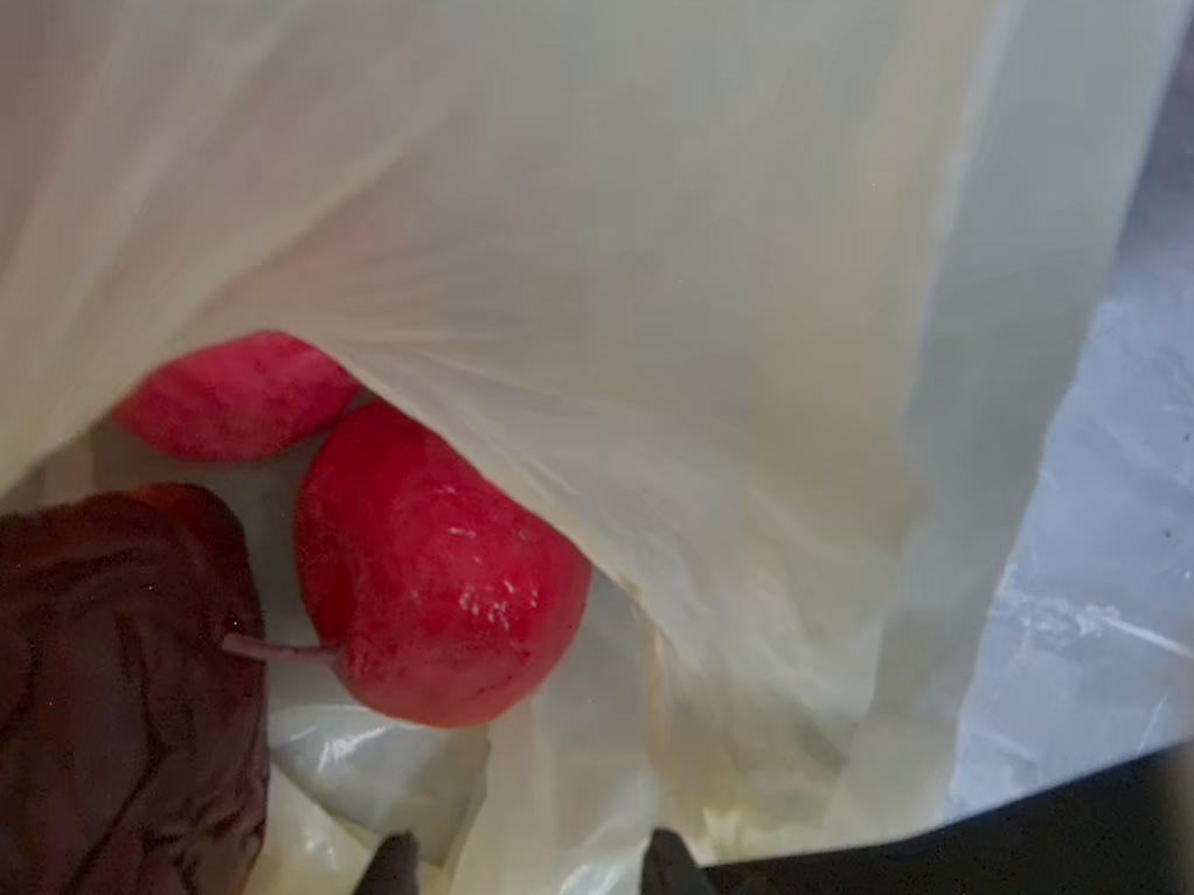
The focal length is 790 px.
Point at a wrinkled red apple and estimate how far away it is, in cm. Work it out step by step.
Pixel: (448, 585)
Opposite edges: (295, 521), (565, 651)
Span in the image = √((565 - 295)² + (651 - 521)²) = 300 px
Actual span ≈ 5.8 cm
Distance from the camera = focal length × actual span / span in the image = 790 × 5.8 / 300 = 15.3 cm
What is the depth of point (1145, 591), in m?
0.27
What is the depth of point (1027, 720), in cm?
24.5
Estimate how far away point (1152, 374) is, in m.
0.28
